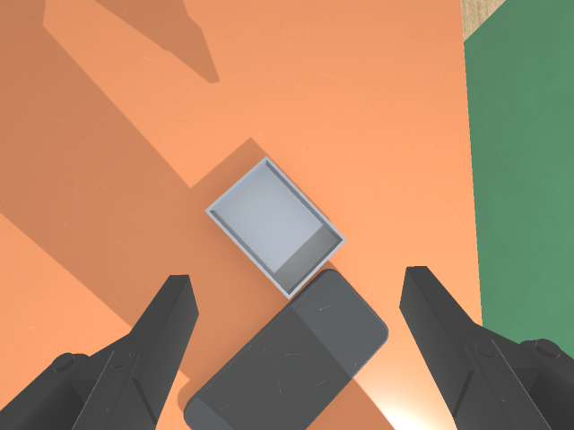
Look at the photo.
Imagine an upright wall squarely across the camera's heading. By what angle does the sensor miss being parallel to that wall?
80°

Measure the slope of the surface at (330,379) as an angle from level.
0°

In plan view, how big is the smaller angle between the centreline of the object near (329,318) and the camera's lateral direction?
42°

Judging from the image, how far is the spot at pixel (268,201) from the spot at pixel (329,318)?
10 cm

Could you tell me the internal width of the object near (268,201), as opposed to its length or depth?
6 cm

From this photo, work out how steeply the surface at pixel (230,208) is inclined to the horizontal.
0°

